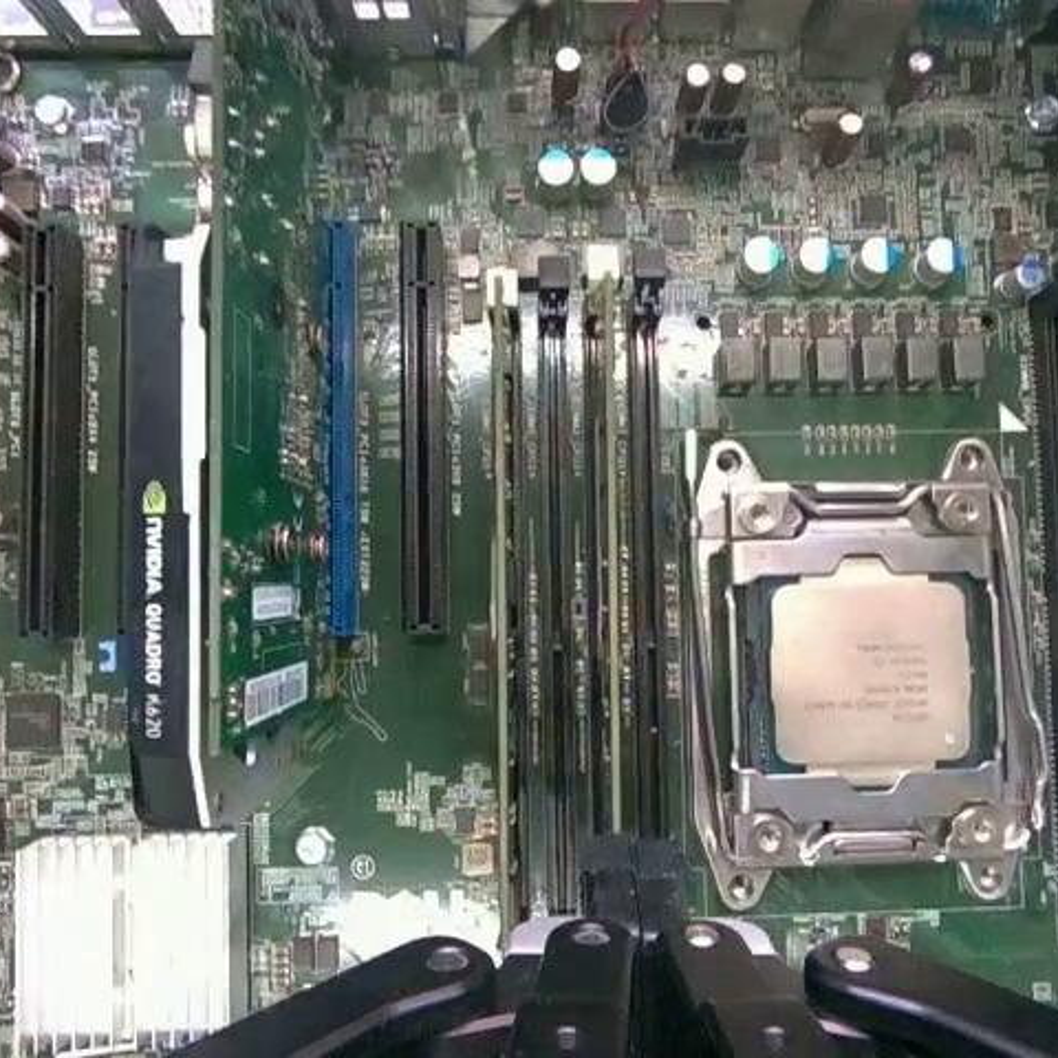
1. To find the square CPU socket in a copy of this photo flipped top-to-bottom, should you look on the right or left?
right
2. To centre the square CPU socket in a zoomed-in view, which direction should the view window pan, right or left?
right
